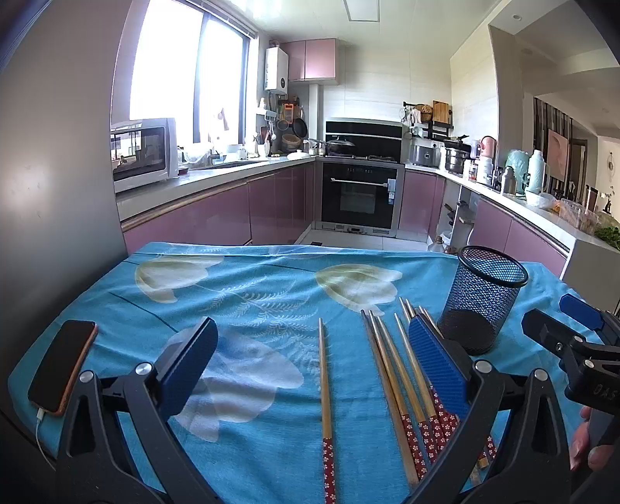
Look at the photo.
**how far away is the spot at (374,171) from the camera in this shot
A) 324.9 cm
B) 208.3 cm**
B)

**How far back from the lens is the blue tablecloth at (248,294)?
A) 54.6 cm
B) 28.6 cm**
B)

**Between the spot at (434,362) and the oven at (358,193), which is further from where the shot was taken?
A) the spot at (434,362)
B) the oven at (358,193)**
B)

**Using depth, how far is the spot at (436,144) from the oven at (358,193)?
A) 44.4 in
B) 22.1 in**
A)

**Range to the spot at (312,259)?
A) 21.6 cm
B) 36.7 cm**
B)

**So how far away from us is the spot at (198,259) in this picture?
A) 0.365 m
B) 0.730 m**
A)

